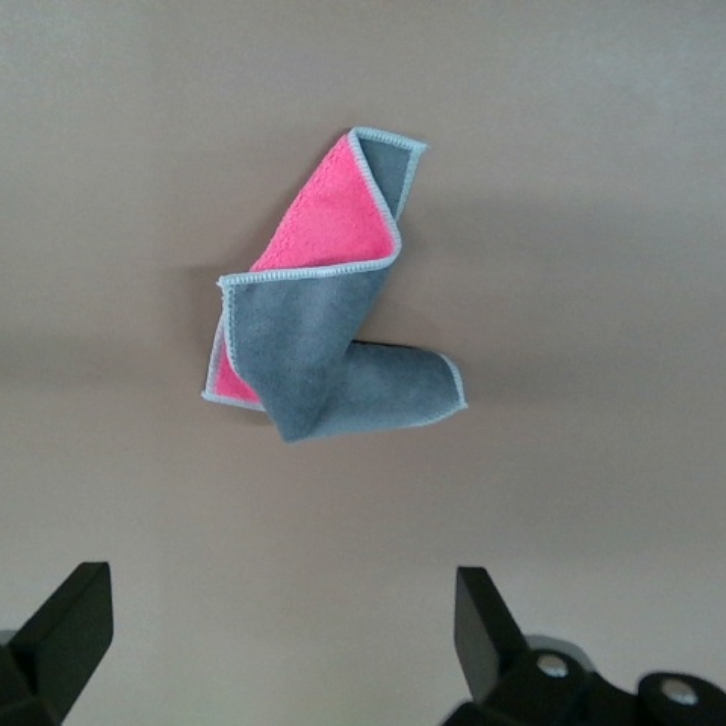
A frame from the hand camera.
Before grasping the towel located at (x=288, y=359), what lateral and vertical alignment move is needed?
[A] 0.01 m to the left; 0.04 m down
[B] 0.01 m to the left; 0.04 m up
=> B
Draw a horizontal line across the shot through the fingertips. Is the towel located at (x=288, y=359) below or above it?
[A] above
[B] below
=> A
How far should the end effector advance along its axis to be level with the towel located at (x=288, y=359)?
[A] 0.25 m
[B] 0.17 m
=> B
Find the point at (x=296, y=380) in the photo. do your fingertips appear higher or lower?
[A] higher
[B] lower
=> B
